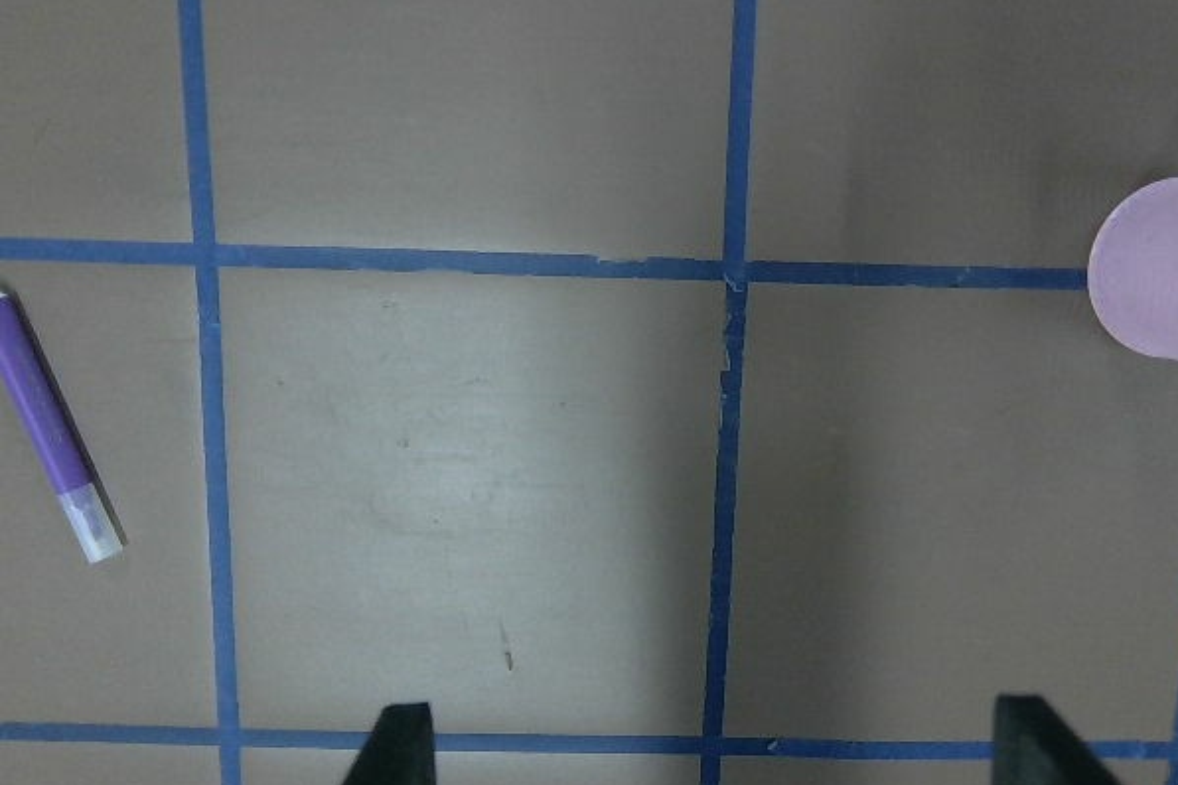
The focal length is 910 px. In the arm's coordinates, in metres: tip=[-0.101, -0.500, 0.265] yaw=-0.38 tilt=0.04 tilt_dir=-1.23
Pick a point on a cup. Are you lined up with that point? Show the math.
Cup: pixel (1177, 253)
Spot straight below the gripper: (651, 428)
Error right in the picture ≈ 0.200 m
Error up in the picture ≈ 0.078 m
Picture right, in the arm's axes = (cos(yaw), sin(yaw)) = (cos(-0.38), sin(-0.38)) = (0.929, -0.371)
Picture up, in the arm's axes = (-sin(yaw), cos(yaw)) = (0.371, 0.929)
Move = error right * picture right + error up * picture up = 0.200 * (0.929, -0.371) + 0.078 * (0.371, 0.929) = (0.215, -0.002) m
Goal = tip + move = (-0.101, -0.500) + (0.215, -0.002) = (0.114, -0.502) m
Length of the move = sqrt(0.215^2 + (-0.002)^2) = 0.215 m
Lined up (within 0.02 m)? 0.215 >= 0.02, so no
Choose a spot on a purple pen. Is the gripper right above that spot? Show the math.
Purple pen: pixel (28, 385)
Spot straight below the gripper: (651, 428)
Error right in the picture ≈ -0.284 m
Error up in the picture ≈ 0.028 m
Picture right, in the arm's axes = (cos(yaw), sin(yaw)) = (cos(-0.38), sin(-0.38)) = (0.929, -0.371)
Picture up, in the arm's axes = (-sin(yaw), cos(yaw)) = (0.371, 0.929)
Move = error right * picture right + error up * picture up = -0.284 * (0.929, -0.371) + 0.028 * (0.371, 0.929) = (-0.253, 0.131) m
Goal = tip + move = (-0.101, -0.500) + (-0.253, 0.131) = (-0.354, -0.369) m
Length of the move = sqrt((-0.253)^2 + 0.131^2) = 0.285 m
Lined up (within 0.02 m)? 0.285 >= 0.02, so no
